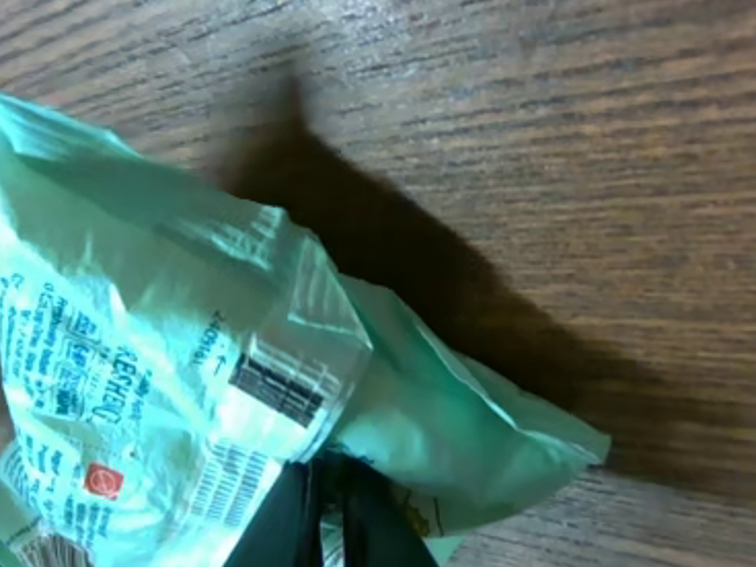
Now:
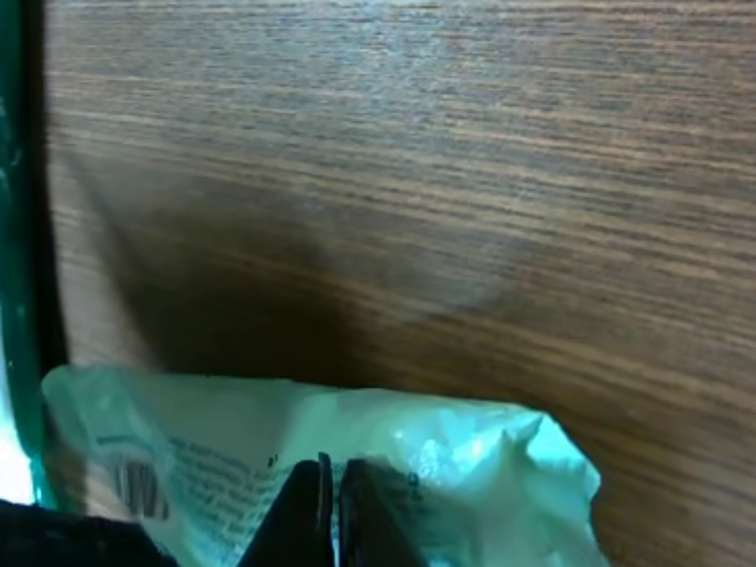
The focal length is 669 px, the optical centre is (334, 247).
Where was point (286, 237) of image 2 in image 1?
hidden
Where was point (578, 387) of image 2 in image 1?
hidden
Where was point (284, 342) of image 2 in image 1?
hidden
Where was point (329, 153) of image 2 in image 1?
hidden
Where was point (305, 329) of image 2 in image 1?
hidden
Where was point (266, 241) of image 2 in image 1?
hidden
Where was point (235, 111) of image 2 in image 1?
hidden
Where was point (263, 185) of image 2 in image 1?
hidden
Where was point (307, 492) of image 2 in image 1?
on the gripper
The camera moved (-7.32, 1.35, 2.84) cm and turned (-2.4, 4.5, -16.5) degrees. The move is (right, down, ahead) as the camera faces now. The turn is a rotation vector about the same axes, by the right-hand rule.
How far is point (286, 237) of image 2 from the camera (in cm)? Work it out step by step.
In image 1: hidden, so can't triangulate
Depth by eye ≈ 12.9 cm
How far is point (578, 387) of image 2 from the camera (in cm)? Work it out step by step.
In image 1: hidden, so can't triangulate
Depth by eye ≈ 10.2 cm
